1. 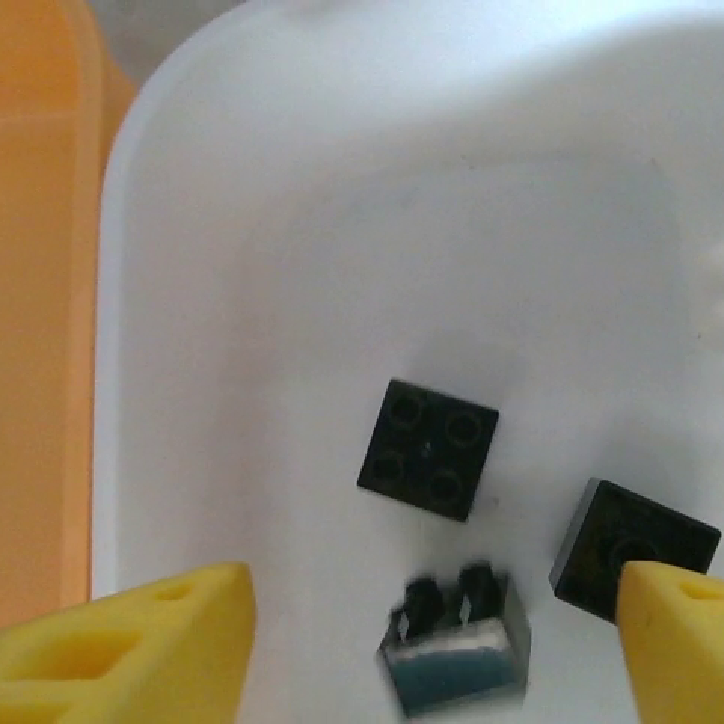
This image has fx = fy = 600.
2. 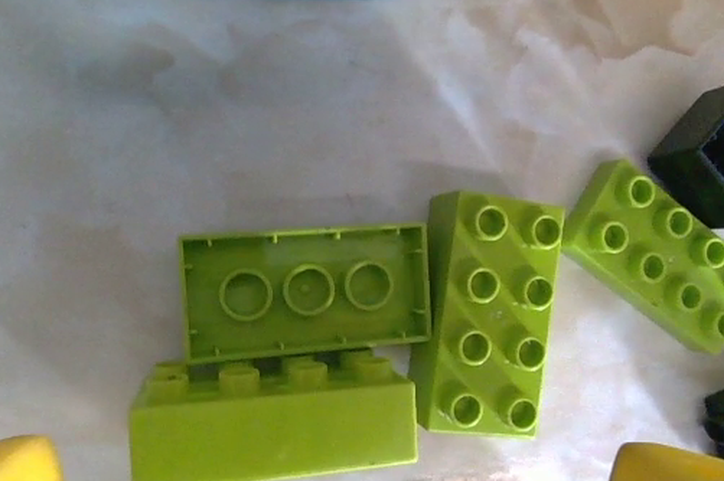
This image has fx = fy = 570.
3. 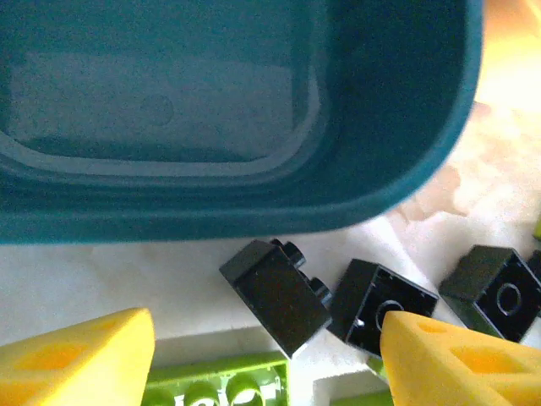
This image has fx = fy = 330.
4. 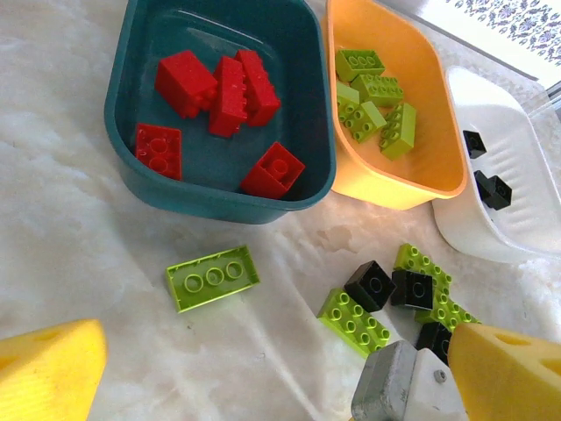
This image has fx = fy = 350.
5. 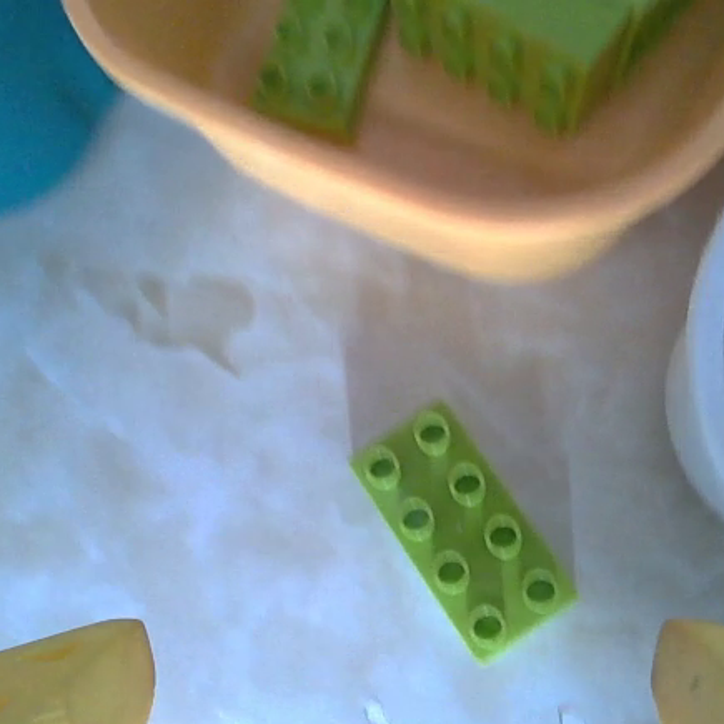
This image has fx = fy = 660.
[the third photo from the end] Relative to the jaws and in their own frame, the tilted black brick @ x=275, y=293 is 0.1 inches right, 0.1 inches up and 0.5 inches forward.
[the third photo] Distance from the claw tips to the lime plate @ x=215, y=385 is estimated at 1.7 inches.
